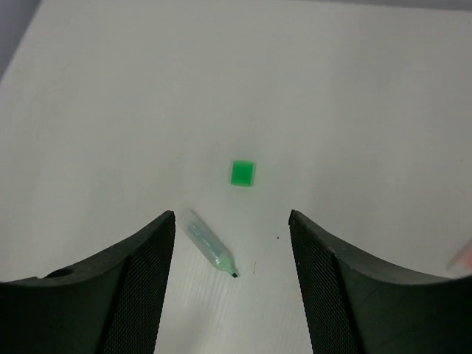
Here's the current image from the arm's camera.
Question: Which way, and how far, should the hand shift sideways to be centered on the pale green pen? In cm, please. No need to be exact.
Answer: 4 to the left

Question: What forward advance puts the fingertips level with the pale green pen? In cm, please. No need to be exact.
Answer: 10

